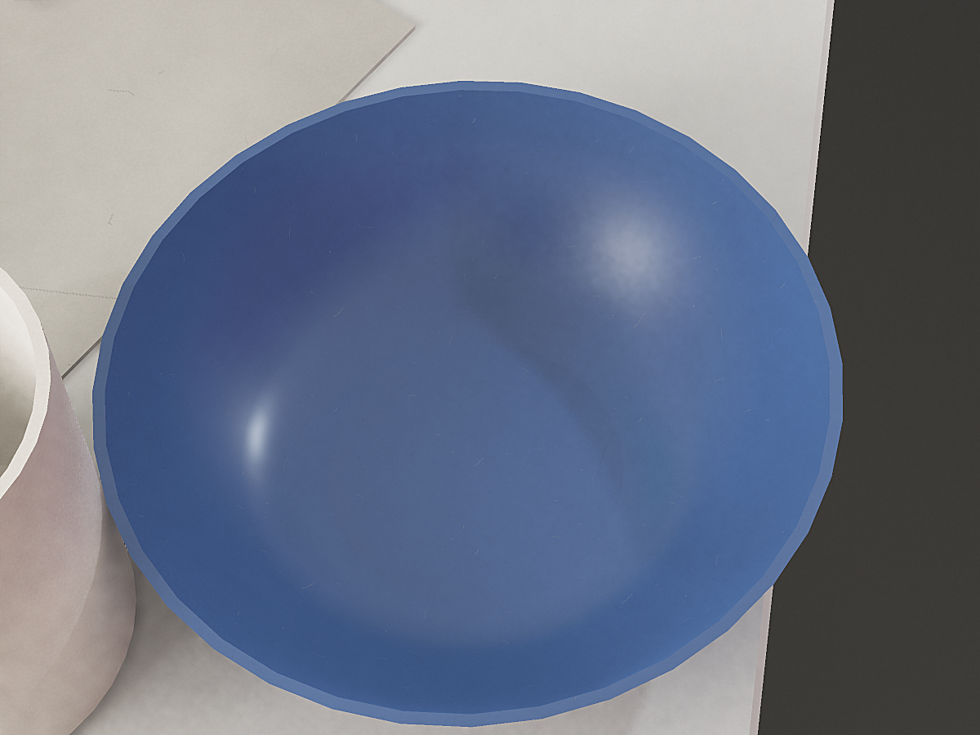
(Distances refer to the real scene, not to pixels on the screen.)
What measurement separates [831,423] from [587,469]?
7.4 centimetres

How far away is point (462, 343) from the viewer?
0.620 metres

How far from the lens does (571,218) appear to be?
24.29 inches

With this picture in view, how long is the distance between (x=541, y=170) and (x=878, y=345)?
28.93 inches

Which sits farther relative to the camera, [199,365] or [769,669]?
[769,669]

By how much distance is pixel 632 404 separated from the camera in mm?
607

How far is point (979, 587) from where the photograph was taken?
1240 millimetres

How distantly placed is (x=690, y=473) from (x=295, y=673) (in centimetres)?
11.7

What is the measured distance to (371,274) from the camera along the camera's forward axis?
2.036 feet

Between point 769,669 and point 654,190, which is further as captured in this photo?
point 769,669

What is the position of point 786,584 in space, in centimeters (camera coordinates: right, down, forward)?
(15.6, 11.4, 124.6)

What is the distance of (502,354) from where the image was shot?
0.618 metres

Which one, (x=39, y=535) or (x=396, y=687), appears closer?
(x=39, y=535)

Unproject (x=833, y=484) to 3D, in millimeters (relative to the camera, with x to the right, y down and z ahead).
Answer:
(185, 63, 1276)

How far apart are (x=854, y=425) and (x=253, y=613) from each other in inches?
30.64

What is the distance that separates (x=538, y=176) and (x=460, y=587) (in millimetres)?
111

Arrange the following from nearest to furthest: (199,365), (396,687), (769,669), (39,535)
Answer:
(39,535)
(396,687)
(199,365)
(769,669)

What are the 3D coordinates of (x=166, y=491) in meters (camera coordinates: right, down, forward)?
(-0.078, 0.030, 0.571)

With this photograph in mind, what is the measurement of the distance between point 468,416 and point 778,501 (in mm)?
91

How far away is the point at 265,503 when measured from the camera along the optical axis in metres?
0.592

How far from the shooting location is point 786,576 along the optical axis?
4.096ft

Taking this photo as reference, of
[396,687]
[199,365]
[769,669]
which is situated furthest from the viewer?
[769,669]

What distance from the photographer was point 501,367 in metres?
0.616
